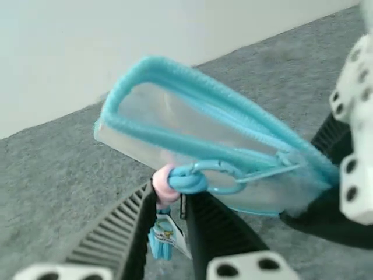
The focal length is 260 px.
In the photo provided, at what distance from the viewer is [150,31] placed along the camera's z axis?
38.3cm

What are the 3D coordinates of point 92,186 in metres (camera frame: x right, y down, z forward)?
(-0.100, 0.049, 0.284)

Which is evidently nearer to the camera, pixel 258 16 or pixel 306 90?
pixel 306 90

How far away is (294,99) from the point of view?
0.307 meters

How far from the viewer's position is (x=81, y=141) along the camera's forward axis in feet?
1.128

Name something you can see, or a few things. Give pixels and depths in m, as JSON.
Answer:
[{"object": "small tag", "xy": [166, 236], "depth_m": 0.140}]

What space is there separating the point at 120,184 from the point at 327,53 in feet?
1.038

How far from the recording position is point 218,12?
402mm

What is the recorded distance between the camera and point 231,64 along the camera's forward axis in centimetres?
38.9

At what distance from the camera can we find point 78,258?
7.9cm

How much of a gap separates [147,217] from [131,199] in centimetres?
1.0

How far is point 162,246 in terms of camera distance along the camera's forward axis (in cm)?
14.2

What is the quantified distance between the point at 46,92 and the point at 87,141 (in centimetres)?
10.5

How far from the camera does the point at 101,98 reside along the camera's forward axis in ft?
1.340

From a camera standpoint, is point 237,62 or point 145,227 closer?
point 145,227

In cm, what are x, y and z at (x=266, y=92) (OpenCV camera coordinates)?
(10.1, -6.2, 32.8)

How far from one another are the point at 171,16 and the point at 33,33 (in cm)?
18.5

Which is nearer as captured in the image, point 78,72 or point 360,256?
point 360,256
